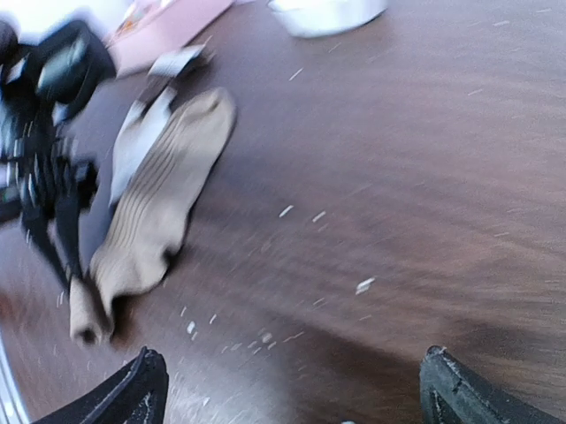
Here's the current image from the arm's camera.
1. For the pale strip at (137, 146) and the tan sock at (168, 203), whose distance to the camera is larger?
The farther one is the pale strip.
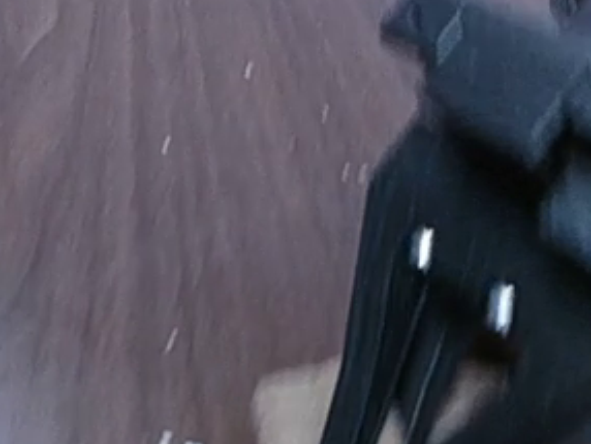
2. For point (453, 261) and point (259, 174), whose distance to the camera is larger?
The farther one is point (259, 174).
